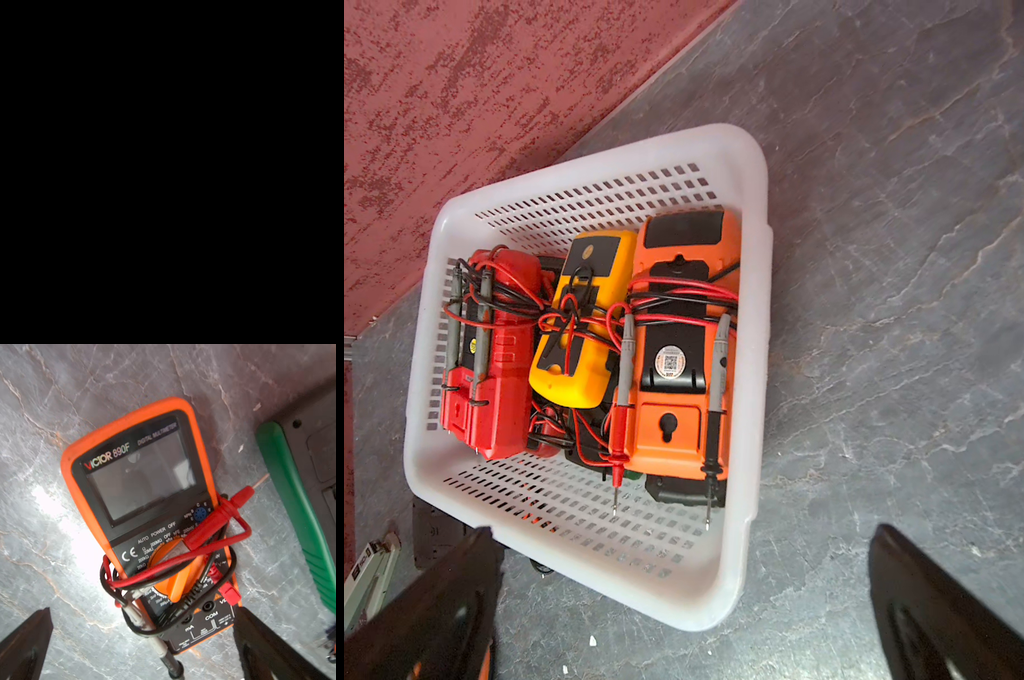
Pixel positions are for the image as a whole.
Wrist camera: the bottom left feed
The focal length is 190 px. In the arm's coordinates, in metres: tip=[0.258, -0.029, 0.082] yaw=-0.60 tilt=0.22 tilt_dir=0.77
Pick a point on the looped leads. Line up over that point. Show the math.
Looped leads: pixel (179, 560)
Where the gripper would land: (139, 581)
Gap right in the image ≈ 0.025 m
Gap up in the image ≈ 0.017 m
Image right, in the arm's axes = (cos(yaw), sin(yaw)) = (cos(-0.60), sin(-0.60)) = (0.825, -0.565)
Image up, in the arm's axes = (-sin(yaw), cos(yaw)) = (0.565, 0.825)
Move = gap right * image right + gap up * image up = 0.025 * (0.825, -0.565) + 0.017 * (0.565, 0.825) = (0.030, 0.000) m
Target = tip + move = (0.258, -0.029) + (0.030, 0.000) = (0.288, -0.029) m
Distance to move = sqrt(0.030^2 + 0.000^2) = 0.030 m
Lined up before moving (within 0.02 m)? 0.030 >= 0.02, so no
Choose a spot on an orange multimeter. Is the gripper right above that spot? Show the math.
Orange multimeter: pixel (135, 484)
Where the gripper would land: (139, 581)
Gap right in the image ≈ -0.001 m
Gap up in the image ≈ 0.059 m
Image right, in the arm's axes = (cos(yaw), sin(yaw)) = (cos(-0.60), sin(-0.60)) = (0.825, -0.565)
Image up, in the arm's axes = (-sin(yaw), cos(yaw)) = (0.565, 0.825)
Move = gap right * image right + gap up * image up = -0.001 * (0.825, -0.565) + 0.059 * (0.565, 0.825) = (0.033, 0.049) m
Target = tip + move = (0.258, -0.029) + (0.033, 0.049) = (0.291, 0.020) m
Distance to move = sqrt(0.033^2 + 0.049^2) = 0.059 m
Lined up (within 0.02 m)? 0.059 >= 0.02, so no
